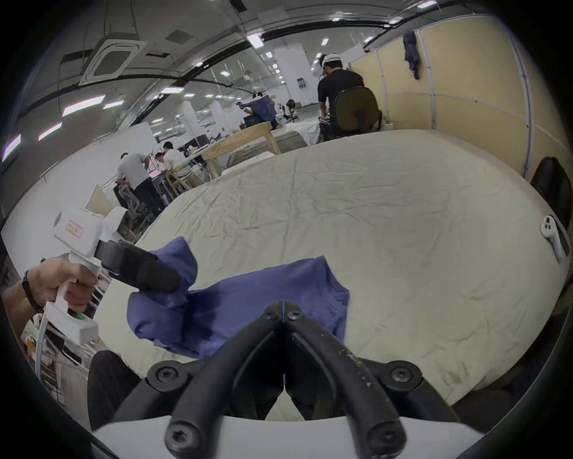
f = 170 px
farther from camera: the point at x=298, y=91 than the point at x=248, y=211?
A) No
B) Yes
B)
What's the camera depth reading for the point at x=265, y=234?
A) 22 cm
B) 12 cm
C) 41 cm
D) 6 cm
C)
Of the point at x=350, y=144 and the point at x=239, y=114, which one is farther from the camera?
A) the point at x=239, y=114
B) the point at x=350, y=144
A)
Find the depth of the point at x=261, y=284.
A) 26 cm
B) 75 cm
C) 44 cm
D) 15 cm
A)
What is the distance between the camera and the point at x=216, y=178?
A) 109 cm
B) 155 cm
A)
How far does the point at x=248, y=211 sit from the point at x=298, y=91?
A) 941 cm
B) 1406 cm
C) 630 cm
C)
